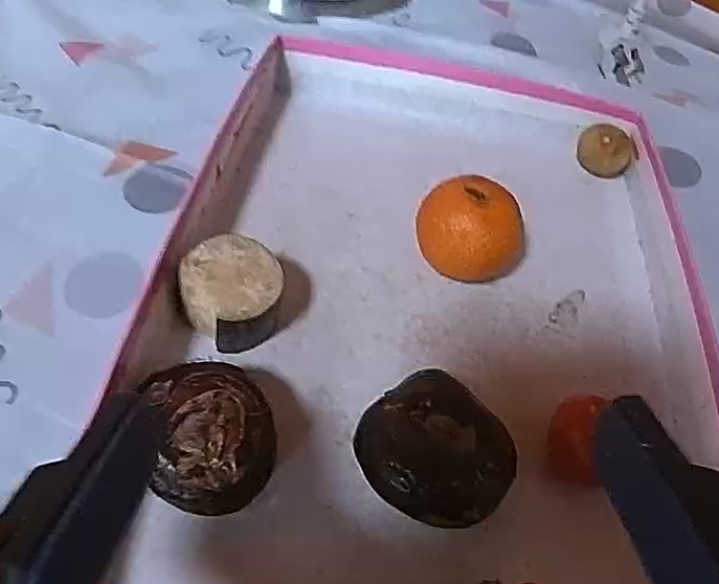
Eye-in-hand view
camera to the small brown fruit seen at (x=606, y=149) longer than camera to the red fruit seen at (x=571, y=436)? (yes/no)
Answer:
Yes
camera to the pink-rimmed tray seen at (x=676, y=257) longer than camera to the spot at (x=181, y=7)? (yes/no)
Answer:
No
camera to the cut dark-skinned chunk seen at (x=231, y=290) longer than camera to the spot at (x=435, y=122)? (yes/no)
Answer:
No
